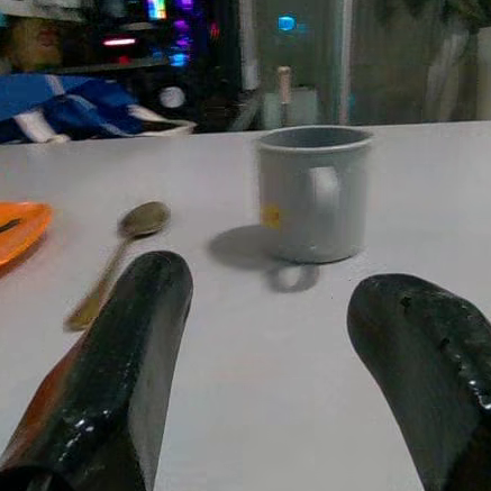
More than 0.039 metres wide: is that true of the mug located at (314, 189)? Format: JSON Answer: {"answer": true}
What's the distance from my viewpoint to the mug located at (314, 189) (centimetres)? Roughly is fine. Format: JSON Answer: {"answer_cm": 28}
